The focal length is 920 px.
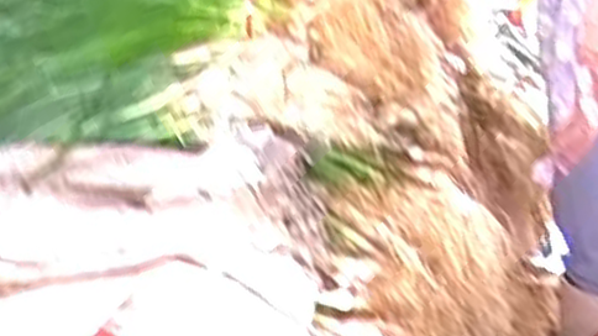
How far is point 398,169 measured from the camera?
2.985 feet

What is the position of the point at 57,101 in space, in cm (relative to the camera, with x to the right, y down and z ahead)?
(-27.2, -7.4, 102.7)

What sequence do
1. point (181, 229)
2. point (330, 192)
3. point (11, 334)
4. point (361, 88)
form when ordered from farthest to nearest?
1. point (361, 88)
2. point (330, 192)
3. point (181, 229)
4. point (11, 334)

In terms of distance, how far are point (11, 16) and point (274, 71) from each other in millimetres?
306

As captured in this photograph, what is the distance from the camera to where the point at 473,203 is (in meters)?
0.87

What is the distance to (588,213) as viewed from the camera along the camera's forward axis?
1.23 metres

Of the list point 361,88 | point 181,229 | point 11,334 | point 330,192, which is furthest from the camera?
point 361,88

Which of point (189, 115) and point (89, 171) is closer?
point (89, 171)

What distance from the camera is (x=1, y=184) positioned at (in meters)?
0.87

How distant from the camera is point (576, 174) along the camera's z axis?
119.4 cm

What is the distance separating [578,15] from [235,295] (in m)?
0.59

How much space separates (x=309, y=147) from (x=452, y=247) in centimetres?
17.0

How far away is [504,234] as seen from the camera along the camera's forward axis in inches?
34.33

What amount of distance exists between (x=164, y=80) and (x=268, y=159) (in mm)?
190

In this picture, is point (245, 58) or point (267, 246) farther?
point (245, 58)

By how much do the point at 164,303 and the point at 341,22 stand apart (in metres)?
0.39

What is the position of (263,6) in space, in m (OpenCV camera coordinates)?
(-0.039, -0.177, 1.013)

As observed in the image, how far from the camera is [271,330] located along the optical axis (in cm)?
76.6

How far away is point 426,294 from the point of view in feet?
2.78

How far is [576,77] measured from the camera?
1.15 metres

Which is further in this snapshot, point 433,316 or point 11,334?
point 433,316

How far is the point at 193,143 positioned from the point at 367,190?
189 millimetres

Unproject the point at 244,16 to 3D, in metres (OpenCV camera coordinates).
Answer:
(-0.060, -0.166, 1.010)
